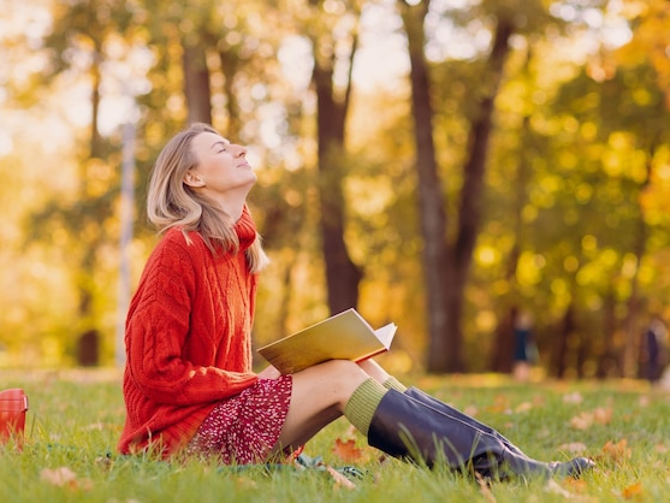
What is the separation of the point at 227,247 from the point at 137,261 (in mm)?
24005

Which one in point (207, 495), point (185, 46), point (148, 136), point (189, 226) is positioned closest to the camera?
point (207, 495)

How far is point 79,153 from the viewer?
2601 cm

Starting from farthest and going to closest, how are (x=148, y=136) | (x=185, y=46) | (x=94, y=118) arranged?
(x=94, y=118) > (x=148, y=136) > (x=185, y=46)

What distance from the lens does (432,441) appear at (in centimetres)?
360

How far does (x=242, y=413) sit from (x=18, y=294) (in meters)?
34.5

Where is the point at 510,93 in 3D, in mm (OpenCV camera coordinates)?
(5129, -4620, 30212)

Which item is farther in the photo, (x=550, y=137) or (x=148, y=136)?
(x=550, y=137)

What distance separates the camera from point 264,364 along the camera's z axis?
60.9 ft

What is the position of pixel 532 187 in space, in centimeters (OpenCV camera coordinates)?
(539, -176, 2828)

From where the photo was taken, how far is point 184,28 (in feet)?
50.5

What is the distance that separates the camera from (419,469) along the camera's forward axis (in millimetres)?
3487

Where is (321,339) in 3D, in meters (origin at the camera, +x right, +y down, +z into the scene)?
(-0.05, 0.32, 3.76)

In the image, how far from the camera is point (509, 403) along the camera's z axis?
24.2 feet

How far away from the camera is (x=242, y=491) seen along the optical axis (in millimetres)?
3037

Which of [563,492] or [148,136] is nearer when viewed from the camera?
[563,492]

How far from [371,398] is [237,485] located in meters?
0.76

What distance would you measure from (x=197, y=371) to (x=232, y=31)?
12555mm

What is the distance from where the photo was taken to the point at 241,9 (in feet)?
51.0

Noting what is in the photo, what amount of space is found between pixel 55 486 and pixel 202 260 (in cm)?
120

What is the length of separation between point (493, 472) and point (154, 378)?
4.14 feet

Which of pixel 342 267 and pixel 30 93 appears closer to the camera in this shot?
pixel 342 267

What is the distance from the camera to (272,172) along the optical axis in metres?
20.0
